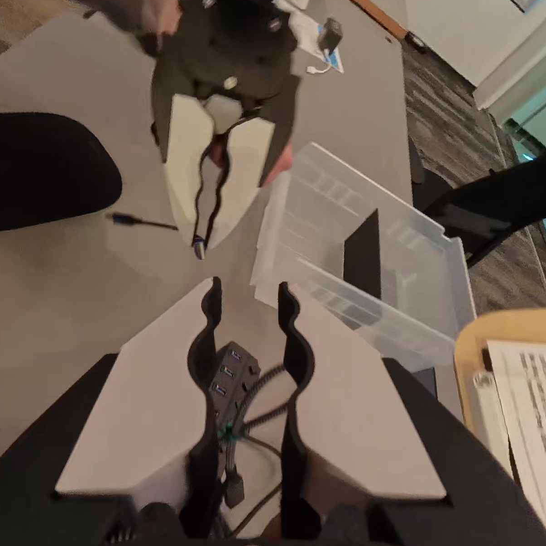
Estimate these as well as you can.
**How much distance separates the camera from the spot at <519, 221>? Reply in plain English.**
In camera coordinates, the spot at <519, 221> has a depth of 141.3 centimeters.

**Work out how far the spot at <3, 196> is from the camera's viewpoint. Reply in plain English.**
The spot at <3, 196> appears at a camera distance of 33.2 centimeters.

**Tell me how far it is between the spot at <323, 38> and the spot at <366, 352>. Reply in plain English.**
Taking depth into account, the spot at <323, 38> and the spot at <366, 352> are 122.5 centimeters apart.

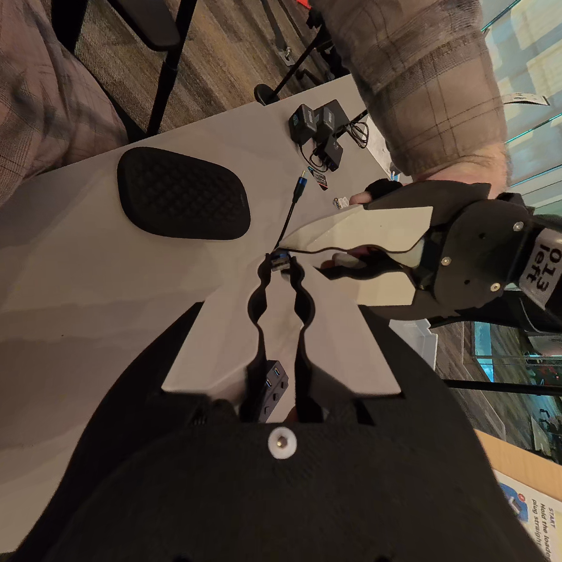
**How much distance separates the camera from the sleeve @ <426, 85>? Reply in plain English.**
In camera coordinates, the sleeve @ <426, 85> has a depth of 17.7 centimeters.

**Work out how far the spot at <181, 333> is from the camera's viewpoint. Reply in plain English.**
The spot at <181, 333> appears at a camera distance of 8.0 centimeters.

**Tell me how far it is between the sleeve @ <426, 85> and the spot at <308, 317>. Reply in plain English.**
Taking depth into account, the sleeve @ <426, 85> and the spot at <308, 317> are 20.5 centimeters apart.

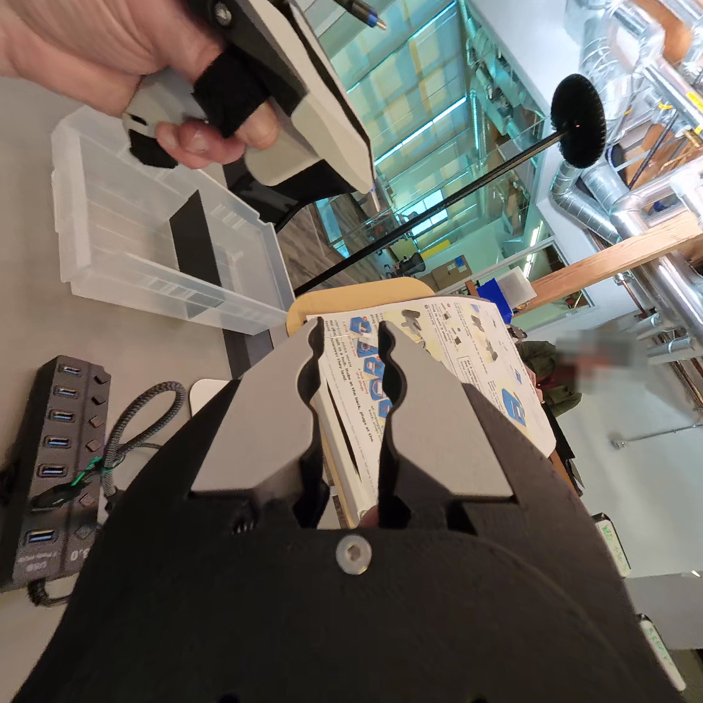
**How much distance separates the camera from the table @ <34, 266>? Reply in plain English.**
In camera coordinates, the table @ <34, 266> has a depth of 29.4 centimeters.

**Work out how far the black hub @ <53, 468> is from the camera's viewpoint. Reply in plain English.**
The black hub @ <53, 468> appears at a camera distance of 22.2 centimeters.

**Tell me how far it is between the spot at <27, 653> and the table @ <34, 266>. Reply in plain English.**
Taking depth into account, the spot at <27, 653> and the table @ <34, 266> are 31.9 centimeters apart.

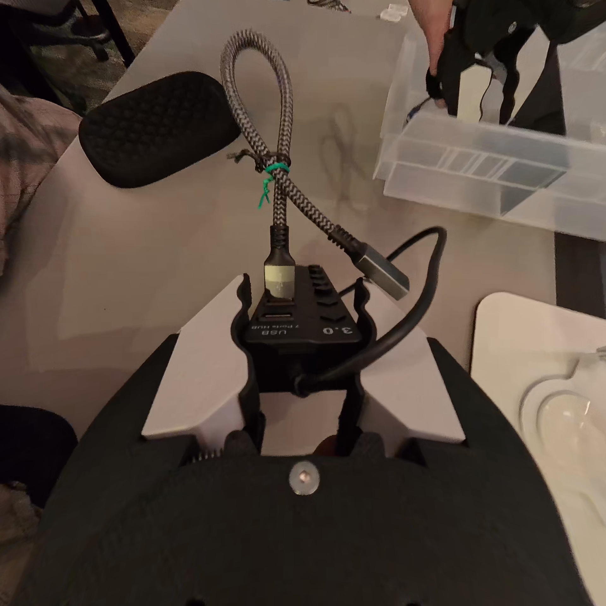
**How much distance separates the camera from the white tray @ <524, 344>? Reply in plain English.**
In camera coordinates, the white tray @ <524, 344> has a depth of 23.9 centimeters.

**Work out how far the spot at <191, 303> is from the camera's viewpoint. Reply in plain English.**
The spot at <191, 303> appears at a camera distance of 25.2 centimeters.

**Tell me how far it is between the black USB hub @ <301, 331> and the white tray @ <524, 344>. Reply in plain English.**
Taking depth into account, the black USB hub @ <301, 331> and the white tray @ <524, 344> are 25.6 centimeters apart.

